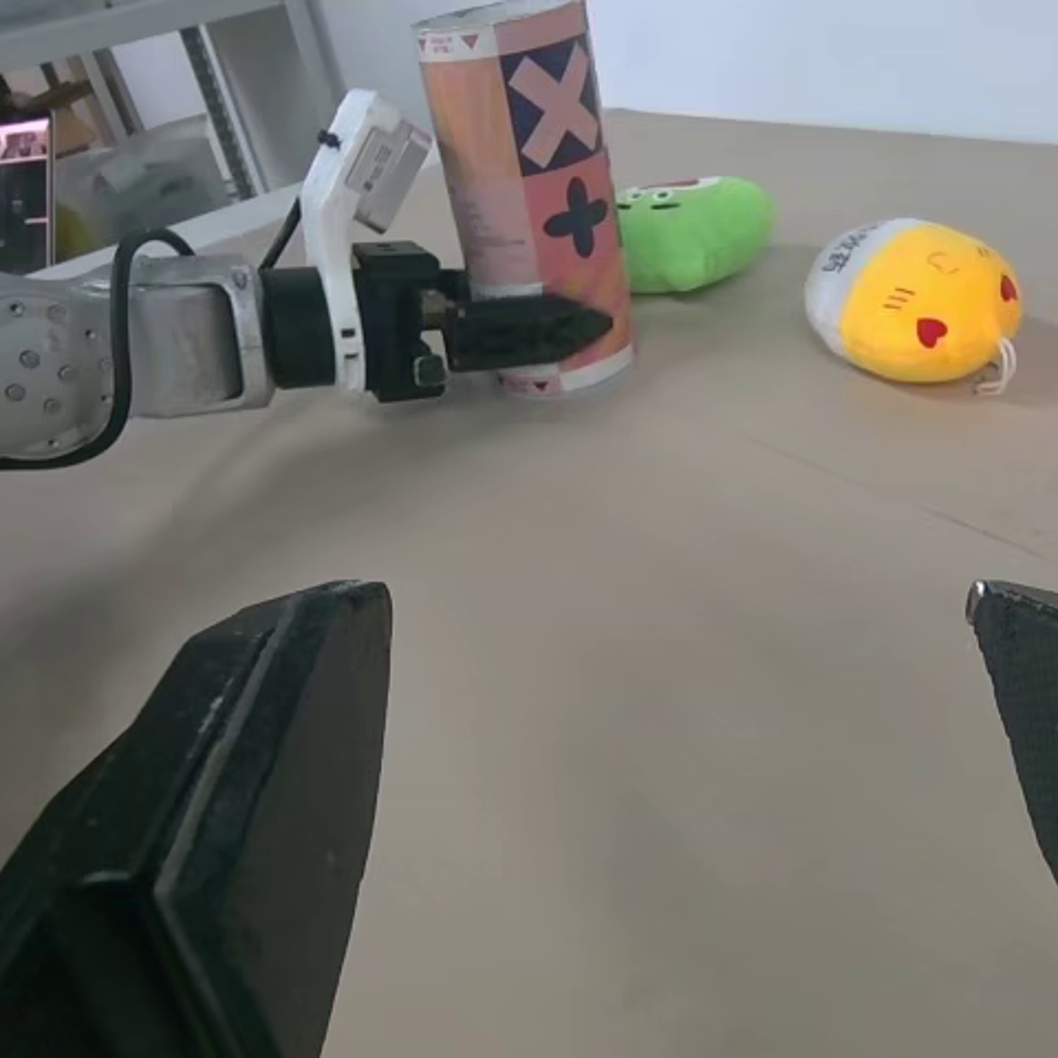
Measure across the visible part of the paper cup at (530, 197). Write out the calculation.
Actual size ≈ 6.3 cm
Edge pixels: (455, 213), (611, 182)
Size in pixels = √((611 - 455)² + (213 - 182)²) = 159 px
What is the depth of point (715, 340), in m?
0.390
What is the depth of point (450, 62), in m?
0.305
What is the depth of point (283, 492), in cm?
35.0
